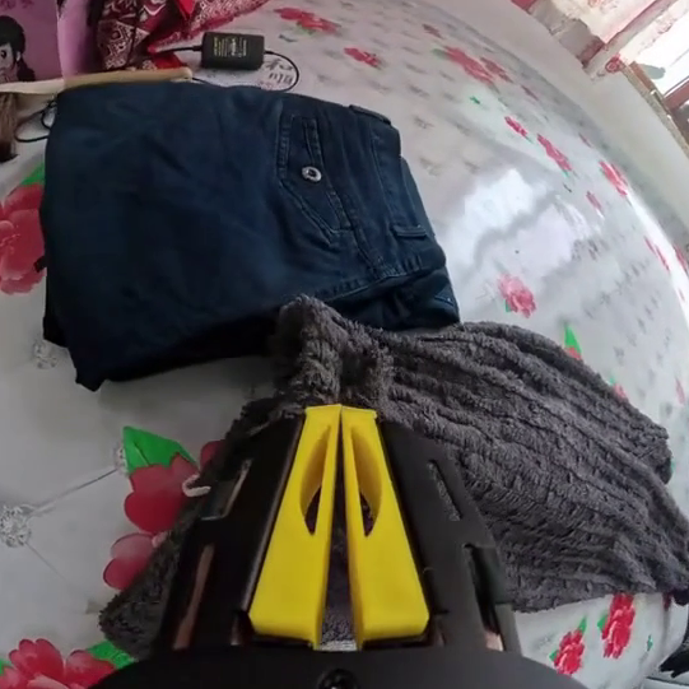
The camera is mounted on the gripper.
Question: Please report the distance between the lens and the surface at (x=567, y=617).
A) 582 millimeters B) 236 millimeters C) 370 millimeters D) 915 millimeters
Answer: C

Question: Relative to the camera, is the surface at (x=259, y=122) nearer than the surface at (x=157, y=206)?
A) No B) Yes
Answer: A

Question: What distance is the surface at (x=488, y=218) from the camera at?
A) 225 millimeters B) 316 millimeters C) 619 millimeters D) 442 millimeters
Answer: C

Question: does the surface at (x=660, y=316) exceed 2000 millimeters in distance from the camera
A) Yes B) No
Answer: B

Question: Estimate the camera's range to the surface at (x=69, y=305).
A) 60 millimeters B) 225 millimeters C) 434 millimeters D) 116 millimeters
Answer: B

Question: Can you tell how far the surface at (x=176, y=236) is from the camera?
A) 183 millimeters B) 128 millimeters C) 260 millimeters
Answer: C

